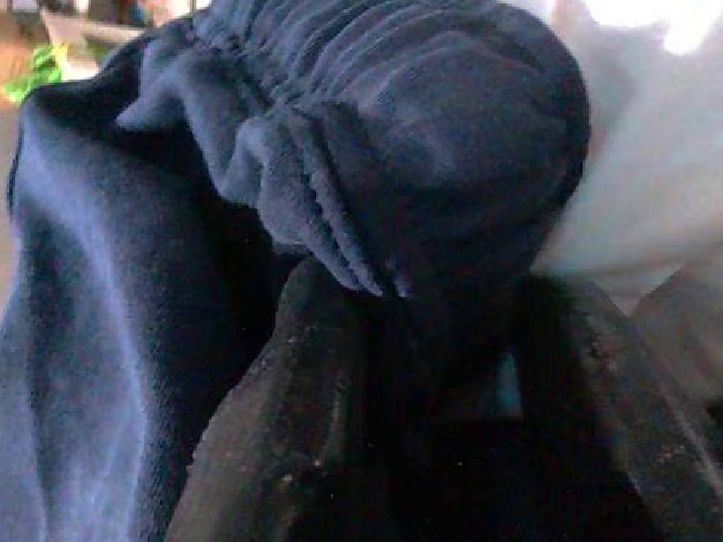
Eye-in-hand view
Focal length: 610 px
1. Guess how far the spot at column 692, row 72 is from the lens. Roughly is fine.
Depth: 8 centimeters.
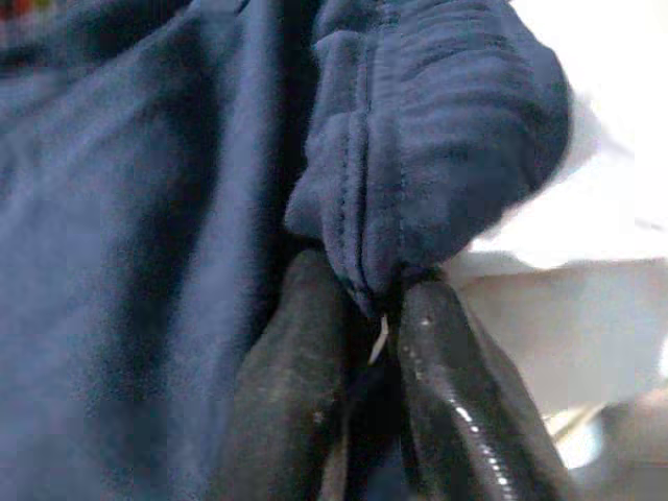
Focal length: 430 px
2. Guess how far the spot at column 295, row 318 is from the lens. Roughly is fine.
Depth: 7 centimeters.
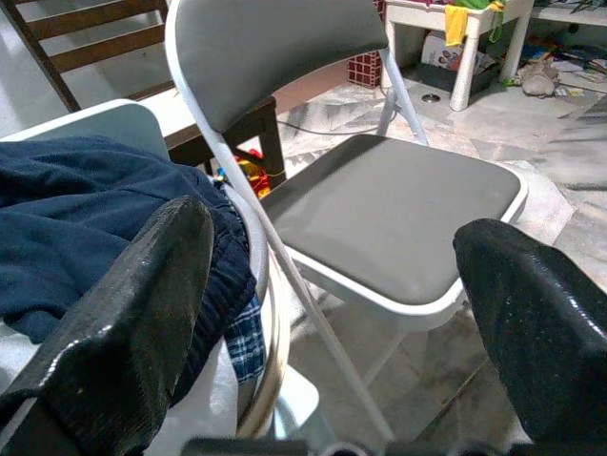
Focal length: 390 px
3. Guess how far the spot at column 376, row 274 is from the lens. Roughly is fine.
Depth: 53 centimeters.
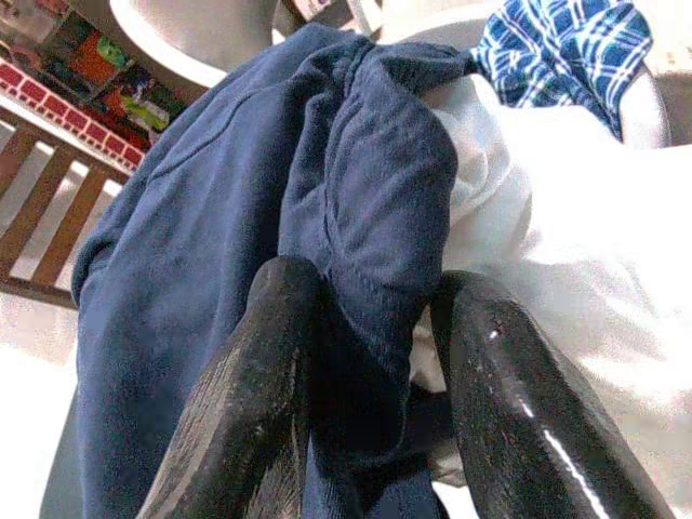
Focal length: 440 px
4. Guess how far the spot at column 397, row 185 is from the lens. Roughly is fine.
Depth: 8 centimeters.
